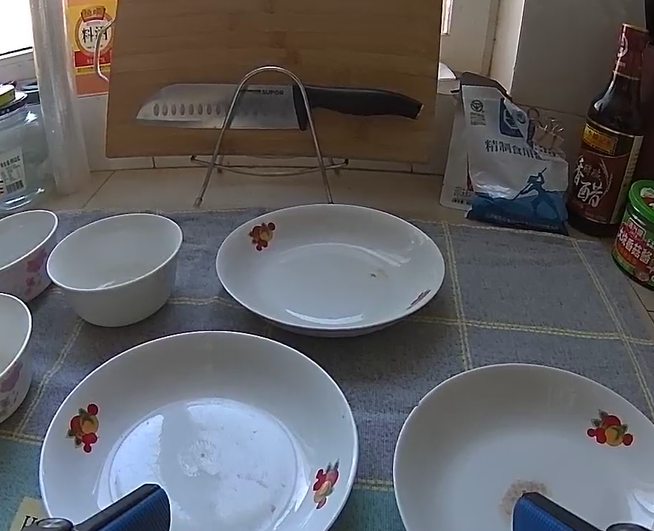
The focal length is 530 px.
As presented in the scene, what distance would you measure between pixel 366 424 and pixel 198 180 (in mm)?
416

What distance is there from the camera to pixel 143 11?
1.748 feet

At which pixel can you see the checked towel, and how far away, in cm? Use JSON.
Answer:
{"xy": [505, 309], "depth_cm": 43.6}

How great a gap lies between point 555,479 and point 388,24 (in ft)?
1.53

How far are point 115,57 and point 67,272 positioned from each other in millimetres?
284

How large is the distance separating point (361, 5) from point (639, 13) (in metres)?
0.34

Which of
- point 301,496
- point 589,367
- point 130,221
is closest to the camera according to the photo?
point 301,496

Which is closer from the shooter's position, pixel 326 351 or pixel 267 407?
pixel 267 407

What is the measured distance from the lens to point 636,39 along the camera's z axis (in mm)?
456

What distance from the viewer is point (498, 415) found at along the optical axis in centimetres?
32.1

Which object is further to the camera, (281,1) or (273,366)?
(281,1)

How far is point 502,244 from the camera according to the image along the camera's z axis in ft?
1.72

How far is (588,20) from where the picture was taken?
54.5cm

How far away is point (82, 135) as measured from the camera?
1.989 ft

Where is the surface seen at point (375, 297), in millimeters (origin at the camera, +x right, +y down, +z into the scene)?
(39, 25, 434)

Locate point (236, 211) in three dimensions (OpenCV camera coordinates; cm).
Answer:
(-9.6, -5.9, 56.3)

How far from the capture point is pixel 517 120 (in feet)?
1.83

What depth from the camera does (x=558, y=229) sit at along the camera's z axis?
21.56 inches
